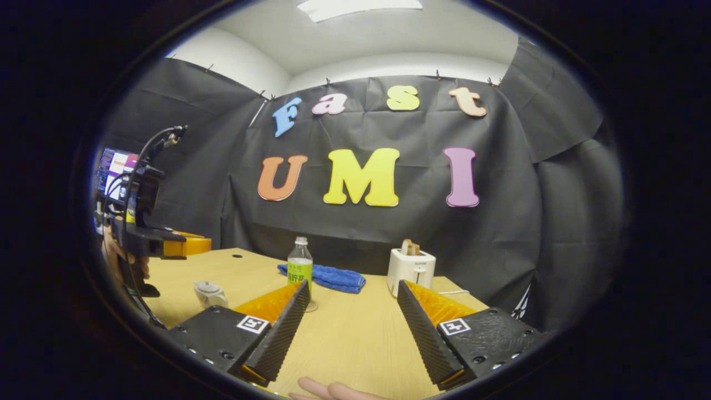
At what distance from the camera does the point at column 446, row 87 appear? 0.772 metres
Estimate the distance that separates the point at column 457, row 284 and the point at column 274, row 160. 1.281 metres
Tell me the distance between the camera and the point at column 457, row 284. 0.600 metres
